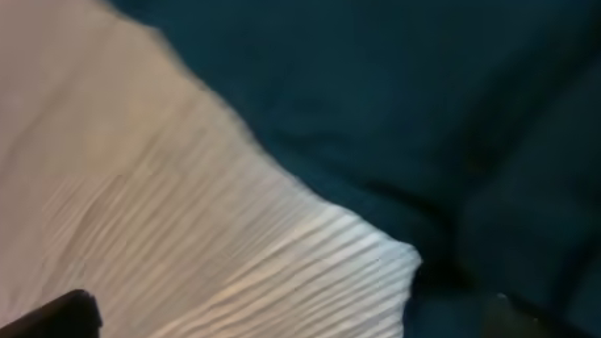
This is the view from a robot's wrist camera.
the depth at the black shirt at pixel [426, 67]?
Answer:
~212 millimeters
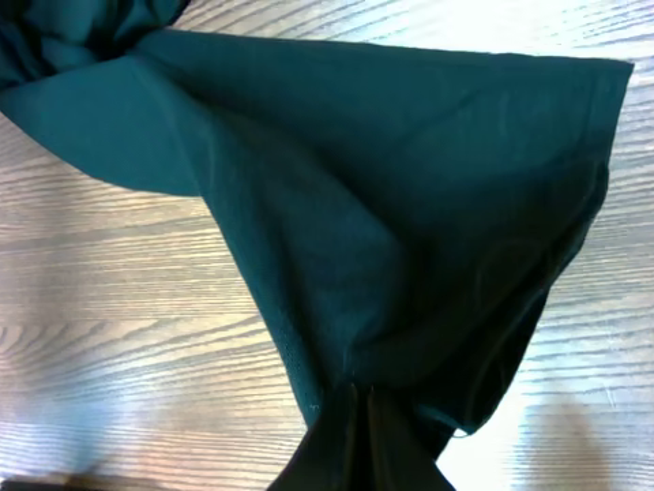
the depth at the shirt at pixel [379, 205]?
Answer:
~322 millimeters
